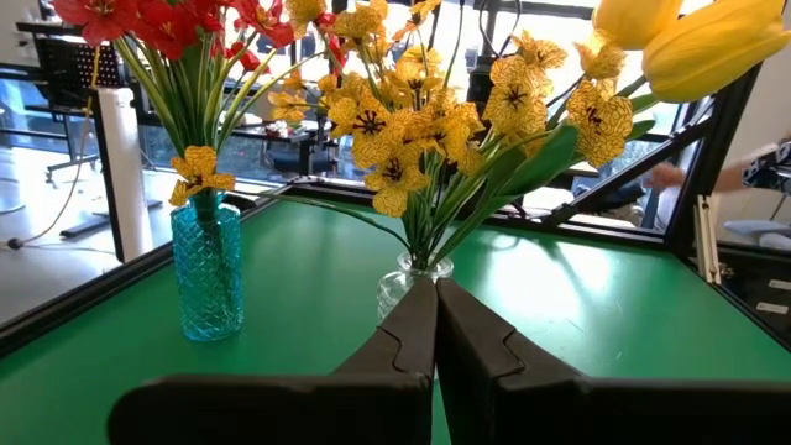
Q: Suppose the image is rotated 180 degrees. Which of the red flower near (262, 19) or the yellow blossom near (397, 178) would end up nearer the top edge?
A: the yellow blossom
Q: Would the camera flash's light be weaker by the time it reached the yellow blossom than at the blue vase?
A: no
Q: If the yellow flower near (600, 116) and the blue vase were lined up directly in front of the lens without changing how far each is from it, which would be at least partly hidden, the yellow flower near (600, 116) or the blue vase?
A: the blue vase
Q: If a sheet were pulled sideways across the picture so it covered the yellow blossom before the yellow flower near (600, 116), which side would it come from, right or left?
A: left
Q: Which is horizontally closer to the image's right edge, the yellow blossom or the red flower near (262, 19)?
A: the yellow blossom
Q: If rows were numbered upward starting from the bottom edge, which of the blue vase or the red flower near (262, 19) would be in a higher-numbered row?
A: the red flower
